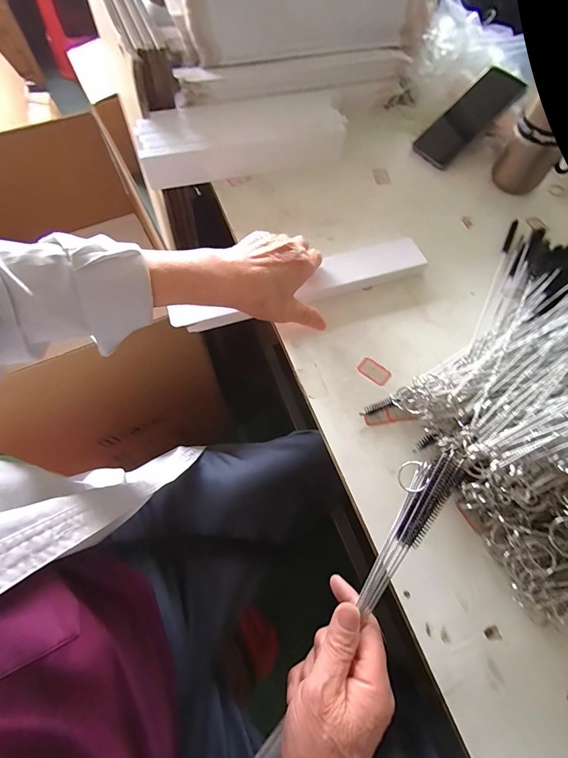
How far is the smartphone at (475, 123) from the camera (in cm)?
54.8
